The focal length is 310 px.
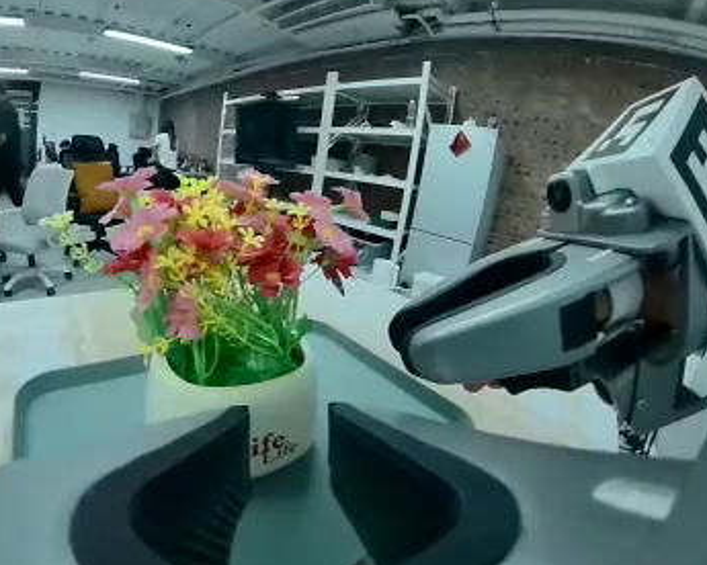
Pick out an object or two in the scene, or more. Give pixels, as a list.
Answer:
- brick wall (583, 109)

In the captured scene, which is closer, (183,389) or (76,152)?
(183,389)

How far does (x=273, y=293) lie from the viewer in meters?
0.165

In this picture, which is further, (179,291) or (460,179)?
(460,179)

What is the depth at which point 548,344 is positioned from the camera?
10.4 cm

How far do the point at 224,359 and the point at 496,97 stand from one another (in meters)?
3.292

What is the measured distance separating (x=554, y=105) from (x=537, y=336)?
10.478ft

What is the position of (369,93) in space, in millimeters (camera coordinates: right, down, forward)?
(223, -1852, 2781)

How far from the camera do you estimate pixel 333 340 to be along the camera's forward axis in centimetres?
39.2

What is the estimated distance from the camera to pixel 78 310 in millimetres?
309

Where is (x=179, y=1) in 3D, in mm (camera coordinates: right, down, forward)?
(-1895, -3379, 2452)

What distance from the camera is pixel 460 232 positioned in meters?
2.422

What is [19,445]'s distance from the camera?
0.406 ft

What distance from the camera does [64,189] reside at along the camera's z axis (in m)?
1.567

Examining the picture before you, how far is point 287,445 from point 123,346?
0.222 m

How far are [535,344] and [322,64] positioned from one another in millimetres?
4425

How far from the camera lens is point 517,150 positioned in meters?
2.593

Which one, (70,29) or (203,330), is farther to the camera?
(70,29)
